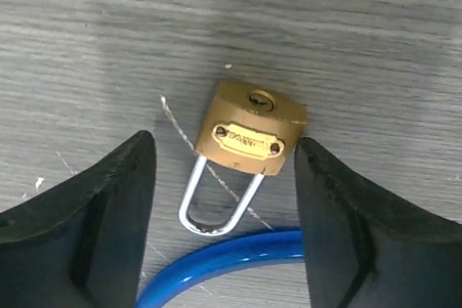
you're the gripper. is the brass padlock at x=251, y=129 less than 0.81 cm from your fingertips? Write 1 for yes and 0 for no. 0
